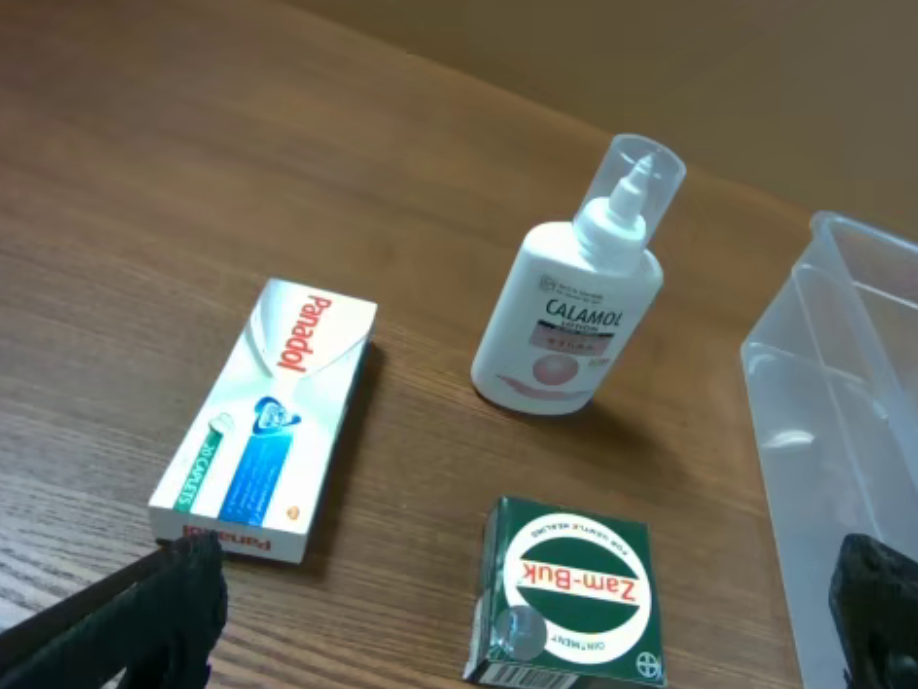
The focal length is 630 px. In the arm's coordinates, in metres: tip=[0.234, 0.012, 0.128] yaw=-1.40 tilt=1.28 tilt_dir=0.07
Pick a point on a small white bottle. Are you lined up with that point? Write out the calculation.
Small white bottle: pixel (580, 290)
Going straight down, the gripper lands: below the picture
Gap right in the picture ≈ 0.041 m
Gap up in the picture ≈ 0.153 m
Picture right, in the arm's axes = (cos(yaw), sin(yaw)) = (cos(-1.40), sin(-1.40)) = (0.170, -0.985)
Picture up, in the arm's axes = (-sin(yaw), cos(yaw)) = (0.985, 0.170)
Move = gap right · picture right + gap up · picture up = 0.041 · (0.170, -0.985) + 0.153 · (0.985, 0.170) = (0.158, -0.014) m
New position = tip + move = (0.234, 0.012) + (0.158, -0.014) = (0.392, -0.002) m
Length of the move = √(0.158² + (-0.014)²) = 0.159 m
Lined up (within 0.02 m)? 0.159 ≥ 0.02, so no
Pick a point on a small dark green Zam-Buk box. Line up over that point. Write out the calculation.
Small dark green Zam-Buk box: pixel (566, 608)
Going straight down, the gripper lands: below the picture
Gap right in the picture ≈ 0.053 m
Gap up in the picture ≈ 0.051 m
Picture right, in the arm's axes = (cos(yaw), sin(yaw)) = (cos(-1.40), sin(-1.40)) = (0.170, -0.985)
Picture up, in the arm's axes = (-sin(yaw), cos(yaw)) = (0.985, 0.170)
Move = gap right · picture right + gap up · picture up = 0.053 · (0.170, -0.985) + 0.051 · (0.985, 0.170) = (0.059, -0.044) m
New position = tip + move = (0.234, 0.012) + (0.059, -0.044) = (0.293, -0.032) m
Length of the move = √(0.059² + (-0.044)²) = 0.074 m
Lined up already (within 0.02 m)? 0.074 ≥ 0.02, so no
